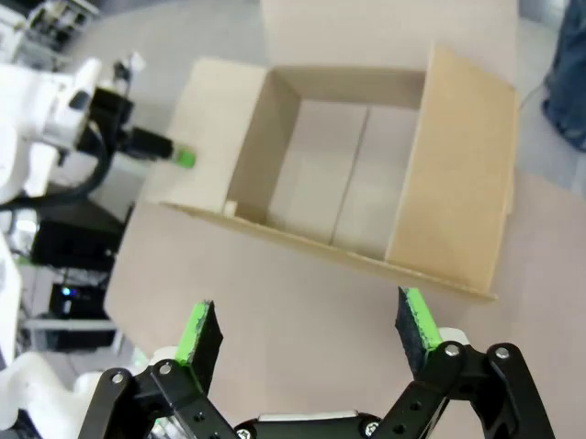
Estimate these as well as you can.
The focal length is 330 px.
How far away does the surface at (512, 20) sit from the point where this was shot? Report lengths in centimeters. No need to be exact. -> I'd say 25 centimeters.
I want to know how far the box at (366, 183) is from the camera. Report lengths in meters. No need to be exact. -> Maybe 0.49 meters.
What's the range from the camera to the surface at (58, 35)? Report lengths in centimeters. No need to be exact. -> It's 299 centimeters away.
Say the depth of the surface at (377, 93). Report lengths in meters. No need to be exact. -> Depth: 0.45 meters.
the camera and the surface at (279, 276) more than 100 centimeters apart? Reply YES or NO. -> NO
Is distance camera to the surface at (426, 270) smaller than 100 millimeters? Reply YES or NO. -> NO
